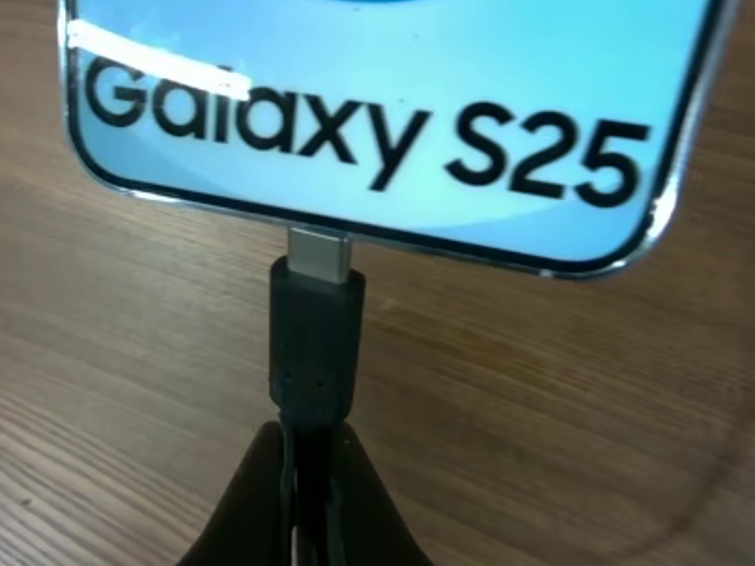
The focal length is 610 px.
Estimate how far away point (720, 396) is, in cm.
28.4
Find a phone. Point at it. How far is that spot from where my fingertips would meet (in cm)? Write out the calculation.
Where the fingertips would meet: at (306, 450), depth ≈ 9.5 cm
Phone: at (385, 68), depth ≈ 6.1 cm
Ahead = object depth − fingertip depth = 6.1 − 9.5 = -3.4 cm
Right of the fingertips ≈ 0.8 cm
Down from the fingertips ≈ -5.1 cm
Distance = √(ahead² + right² + down²) = √((-3.4)² + 0.8² + (-5.1)²) = 6.2 cm
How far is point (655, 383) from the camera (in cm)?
29.1
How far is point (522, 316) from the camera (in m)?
0.313
